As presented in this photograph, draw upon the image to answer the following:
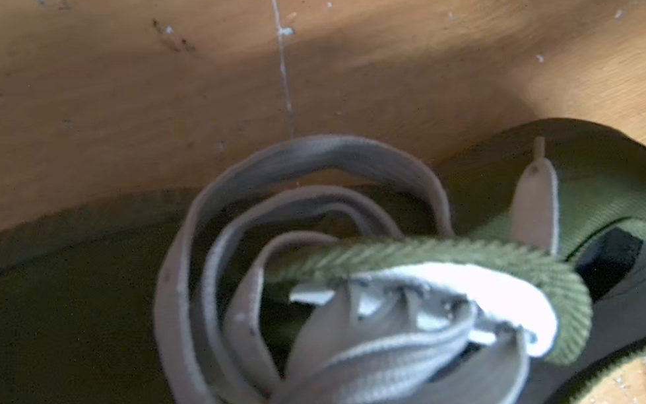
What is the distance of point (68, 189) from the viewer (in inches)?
6.19

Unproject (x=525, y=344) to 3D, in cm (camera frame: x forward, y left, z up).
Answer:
(9.2, -4.1, -2.7)

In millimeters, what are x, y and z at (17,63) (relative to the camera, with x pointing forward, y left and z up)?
(150, 105, 45)

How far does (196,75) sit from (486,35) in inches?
4.93

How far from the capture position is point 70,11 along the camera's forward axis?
0.500ft

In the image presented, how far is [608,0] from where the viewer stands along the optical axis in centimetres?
21.1

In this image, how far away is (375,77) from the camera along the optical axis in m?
0.184

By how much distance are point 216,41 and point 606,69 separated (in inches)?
7.13

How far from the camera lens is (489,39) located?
19.7 centimetres

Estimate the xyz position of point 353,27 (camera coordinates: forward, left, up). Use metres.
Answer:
(0.180, -0.012, 0.066)

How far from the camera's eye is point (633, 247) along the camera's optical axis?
151 millimetres

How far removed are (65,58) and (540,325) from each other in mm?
165

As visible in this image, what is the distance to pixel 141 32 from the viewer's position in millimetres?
159

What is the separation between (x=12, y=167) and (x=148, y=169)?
0.045 metres

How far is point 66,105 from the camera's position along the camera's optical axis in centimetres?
15.5

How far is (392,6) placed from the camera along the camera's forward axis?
0.603 feet
